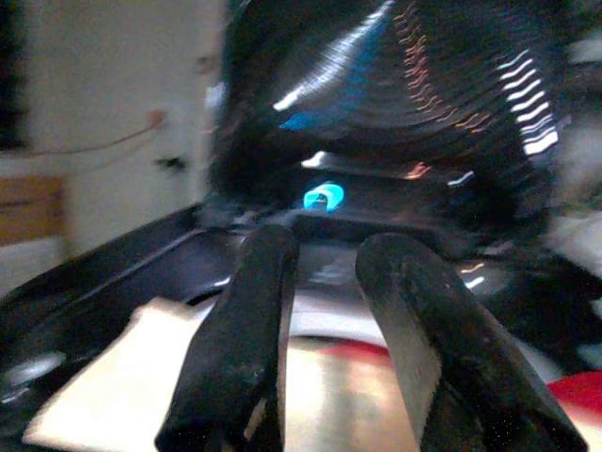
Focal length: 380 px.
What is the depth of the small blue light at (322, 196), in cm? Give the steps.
Actual span ≈ 5.6 cm
Edge pixels: (304, 196), (343, 196)
Span in pixels = 343 − 304 = 39 px
Distance = focal length × actual span ÷ span in pixels = 380 × 5.6 ÷ 39 = 54.6 cm
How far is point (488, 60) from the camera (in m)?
0.491
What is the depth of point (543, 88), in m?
0.493
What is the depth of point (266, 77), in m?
0.531
